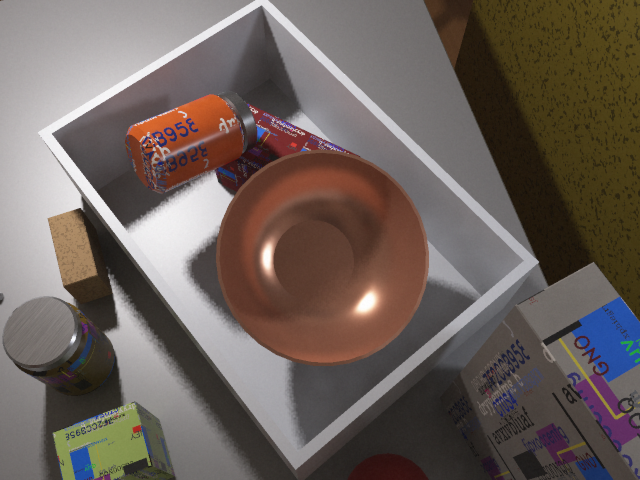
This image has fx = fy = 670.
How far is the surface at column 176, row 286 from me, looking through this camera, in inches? About 26.5 in
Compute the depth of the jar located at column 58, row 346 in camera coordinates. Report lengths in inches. About 21.3 in
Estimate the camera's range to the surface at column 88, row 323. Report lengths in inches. About 22.7 in
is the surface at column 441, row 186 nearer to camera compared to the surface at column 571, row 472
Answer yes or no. No
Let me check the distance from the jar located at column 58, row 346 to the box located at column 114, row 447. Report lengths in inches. About 3.7 in
